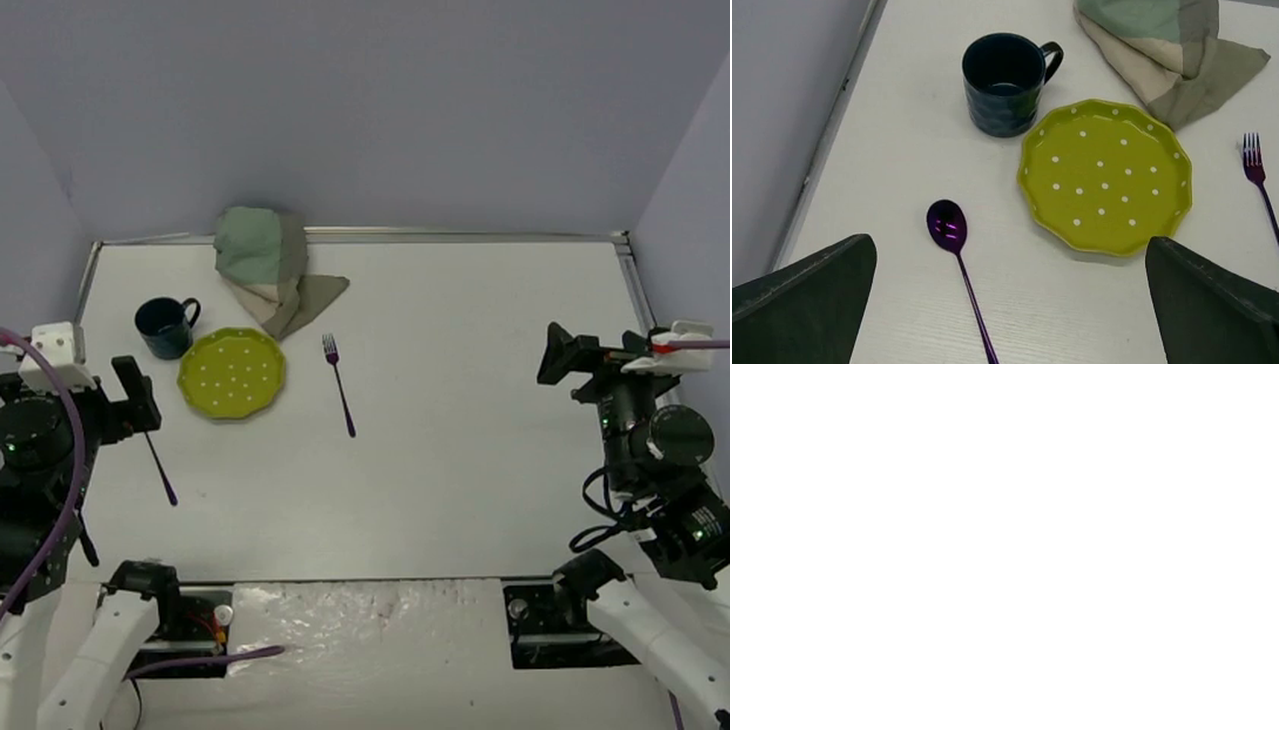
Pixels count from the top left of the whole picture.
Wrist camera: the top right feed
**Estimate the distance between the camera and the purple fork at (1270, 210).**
Roughly 50.8 centimetres

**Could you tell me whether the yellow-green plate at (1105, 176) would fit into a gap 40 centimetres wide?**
Yes

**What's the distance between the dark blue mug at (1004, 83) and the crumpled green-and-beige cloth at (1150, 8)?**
Roughly 20.4 centimetres

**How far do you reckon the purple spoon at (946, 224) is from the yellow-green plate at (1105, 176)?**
Roughly 18.3 centimetres

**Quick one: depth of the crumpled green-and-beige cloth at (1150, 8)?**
Roughly 56.0 centimetres

